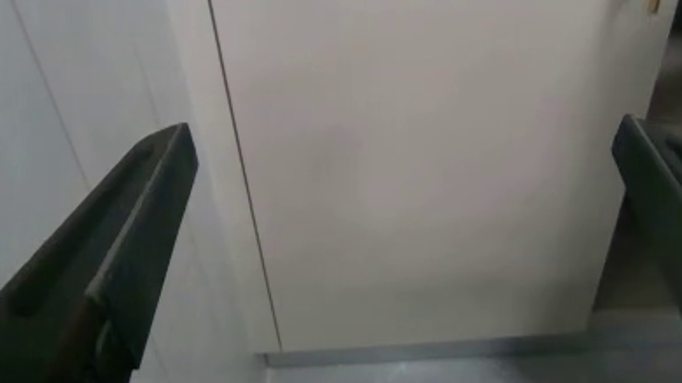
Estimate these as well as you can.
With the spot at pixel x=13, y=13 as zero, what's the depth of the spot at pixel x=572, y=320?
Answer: approximately 49.6 cm
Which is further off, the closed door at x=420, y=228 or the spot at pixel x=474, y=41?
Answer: the closed door at x=420, y=228
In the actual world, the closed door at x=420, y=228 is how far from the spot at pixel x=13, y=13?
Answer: approximately 44.9 cm
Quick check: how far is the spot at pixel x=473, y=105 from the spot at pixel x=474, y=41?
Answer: approximately 6.6 cm
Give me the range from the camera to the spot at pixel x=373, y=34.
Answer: approximately 44.6 cm
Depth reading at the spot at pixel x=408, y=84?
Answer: approximately 48.0 cm
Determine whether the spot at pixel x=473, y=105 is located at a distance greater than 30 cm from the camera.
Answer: yes
